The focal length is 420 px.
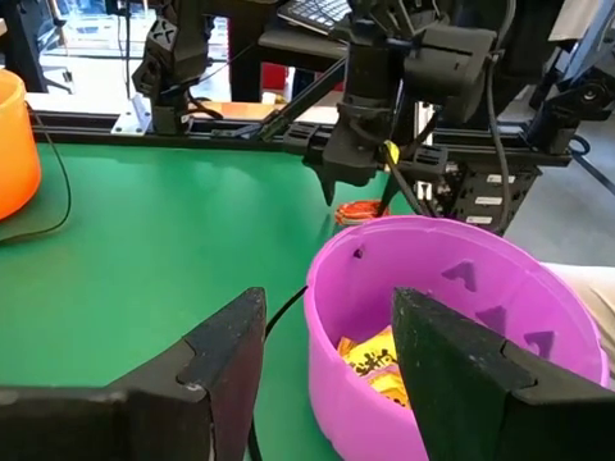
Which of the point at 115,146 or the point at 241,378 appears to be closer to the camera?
the point at 241,378

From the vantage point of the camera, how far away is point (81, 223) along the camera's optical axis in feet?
1.54

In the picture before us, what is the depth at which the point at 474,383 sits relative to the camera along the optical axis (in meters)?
0.07

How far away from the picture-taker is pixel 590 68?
0.60 meters

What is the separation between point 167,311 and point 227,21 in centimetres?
73.1

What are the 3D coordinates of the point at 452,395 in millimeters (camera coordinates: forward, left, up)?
(74, -25, -29)

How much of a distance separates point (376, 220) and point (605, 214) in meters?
2.27

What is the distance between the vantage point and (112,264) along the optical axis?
1.405ft

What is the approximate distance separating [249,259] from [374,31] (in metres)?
0.26

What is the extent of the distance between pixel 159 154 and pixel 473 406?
1.972 ft

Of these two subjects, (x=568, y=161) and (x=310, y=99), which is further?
(x=568, y=161)

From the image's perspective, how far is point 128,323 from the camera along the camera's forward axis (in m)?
0.38

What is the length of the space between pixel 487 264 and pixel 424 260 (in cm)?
4.8

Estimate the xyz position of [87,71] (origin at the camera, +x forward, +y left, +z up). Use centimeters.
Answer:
(260.7, 144.0, 104.6)

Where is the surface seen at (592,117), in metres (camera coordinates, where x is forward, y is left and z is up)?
(0.650, -0.424, 0.170)

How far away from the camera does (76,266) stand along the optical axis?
16.49 inches

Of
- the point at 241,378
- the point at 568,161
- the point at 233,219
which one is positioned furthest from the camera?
the point at 568,161

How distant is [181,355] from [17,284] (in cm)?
42.4

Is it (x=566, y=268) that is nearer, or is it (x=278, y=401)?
(x=278, y=401)

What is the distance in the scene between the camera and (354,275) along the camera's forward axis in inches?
13.11

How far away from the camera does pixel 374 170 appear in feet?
1.33

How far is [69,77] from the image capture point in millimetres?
2473

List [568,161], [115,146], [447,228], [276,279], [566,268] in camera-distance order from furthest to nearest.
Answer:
[566,268], [568,161], [115,146], [276,279], [447,228]
